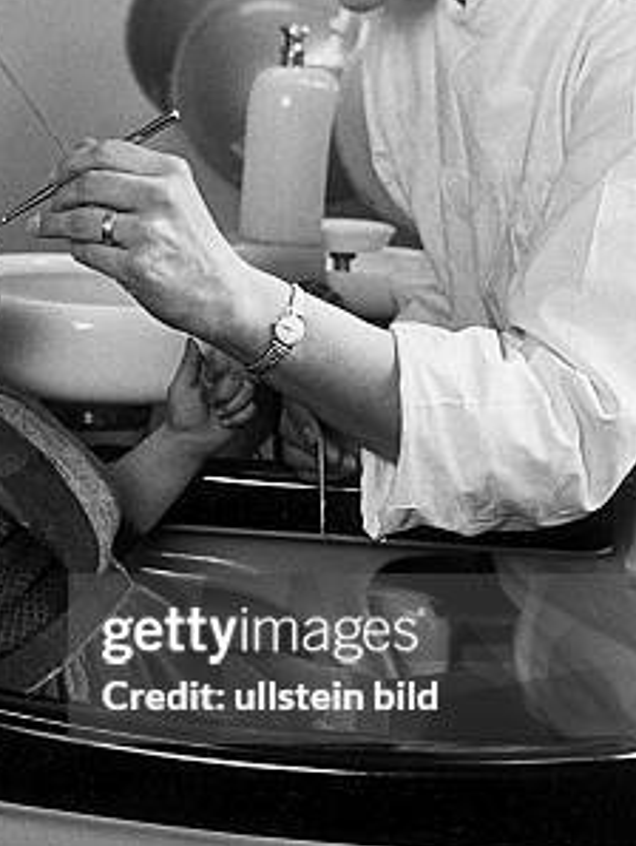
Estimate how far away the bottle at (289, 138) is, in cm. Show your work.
Endpoints: (298, 25), (281, 276)
True size ≈ 16.5 cm
Size in pixels = sqrt((298 - 281)^2 + (276 - 25)^2) = 252 px
Focal length ≈ 1980 px
Distance = focal length * true size / size in pixels = 1980 * 16.5 / 252 = 129.6 cm
